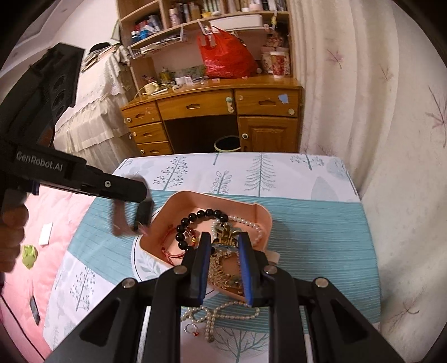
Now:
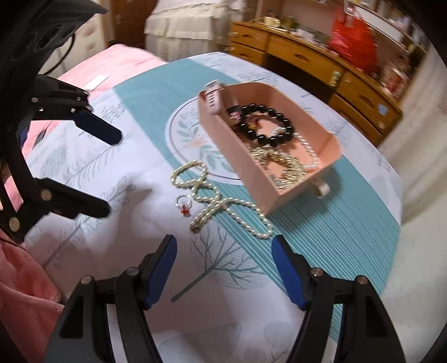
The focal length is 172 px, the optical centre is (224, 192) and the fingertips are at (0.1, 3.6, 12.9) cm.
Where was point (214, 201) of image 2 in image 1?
[209, 317]
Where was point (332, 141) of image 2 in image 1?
[259, 208]
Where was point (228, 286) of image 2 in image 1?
[256, 354]
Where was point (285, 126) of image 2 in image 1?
[219, 217]
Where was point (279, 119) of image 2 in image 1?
[210, 214]
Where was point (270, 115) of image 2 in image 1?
[201, 217]
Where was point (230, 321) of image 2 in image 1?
out of view
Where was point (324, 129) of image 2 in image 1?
[247, 203]
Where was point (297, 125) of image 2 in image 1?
[227, 210]
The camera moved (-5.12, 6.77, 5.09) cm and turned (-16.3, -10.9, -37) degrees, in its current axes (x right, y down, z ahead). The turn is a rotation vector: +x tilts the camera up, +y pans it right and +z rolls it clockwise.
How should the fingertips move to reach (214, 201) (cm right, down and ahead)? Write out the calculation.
Match in image 1: (209, 317)
Lens distortion: too large to triangulate
Depth ≈ 17.4 cm
Right of the camera = (x - centre x) * depth / focal length = (214 - 224) * 17.4 / 172 = -1.0 cm
Down from the camera = (y - centre y) * depth / focal length = (201 - 192) * 17.4 / 172 = 0.9 cm
From the fingertips = (right, down, depth) - fingertips = (-1.0, 0.9, 17.4) - (0.1, 3.6, 12.9) = (-1.1, -2.7, 4.5) cm
Between the fingers? no
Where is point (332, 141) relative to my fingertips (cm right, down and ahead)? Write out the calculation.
Match in image 1: (259, 208)
Lens distortion: too large to triangulate
Depth ≈ 18.6 cm
Right of the camera ≈ 14.3 cm
Down from the camera ≈ -6.7 cm
From the fingertips = (right, down, depth) - fingertips = (14.3, -6.7, 18.6) - (0.1, 3.6, 12.9) = (14.2, -10.3, 5.7) cm
Between the fingers? no
